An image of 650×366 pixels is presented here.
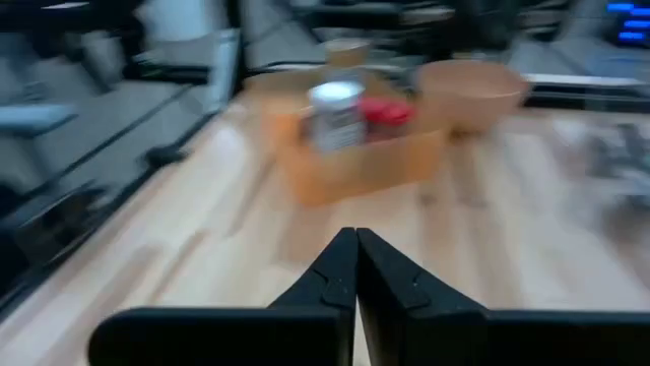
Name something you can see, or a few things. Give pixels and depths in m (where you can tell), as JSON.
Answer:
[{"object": "red-lidded jar", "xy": [386, 114], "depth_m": 0.361}, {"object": "tan bowl", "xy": [472, 92]}]

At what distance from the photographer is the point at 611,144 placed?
46.5 centimetres

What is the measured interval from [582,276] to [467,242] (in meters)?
0.097

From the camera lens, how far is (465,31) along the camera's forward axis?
0.374 meters

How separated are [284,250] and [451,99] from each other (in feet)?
0.945

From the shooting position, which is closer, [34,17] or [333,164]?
[333,164]

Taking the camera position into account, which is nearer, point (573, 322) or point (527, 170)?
point (573, 322)

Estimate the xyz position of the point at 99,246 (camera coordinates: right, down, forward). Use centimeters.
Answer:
(-22.3, 6.0, 32.3)

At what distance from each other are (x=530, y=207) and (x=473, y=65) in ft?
0.869

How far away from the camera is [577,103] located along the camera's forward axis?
0.565 m

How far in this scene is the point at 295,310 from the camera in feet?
0.117

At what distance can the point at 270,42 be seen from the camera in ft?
2.220

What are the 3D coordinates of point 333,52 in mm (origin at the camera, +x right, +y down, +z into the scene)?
(12, -185, 459)

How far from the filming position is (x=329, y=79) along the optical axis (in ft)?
1.585

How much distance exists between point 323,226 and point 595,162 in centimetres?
37.4

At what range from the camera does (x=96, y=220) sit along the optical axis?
1.120 feet

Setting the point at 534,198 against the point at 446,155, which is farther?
the point at 446,155

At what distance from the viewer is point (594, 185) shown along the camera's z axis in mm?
388
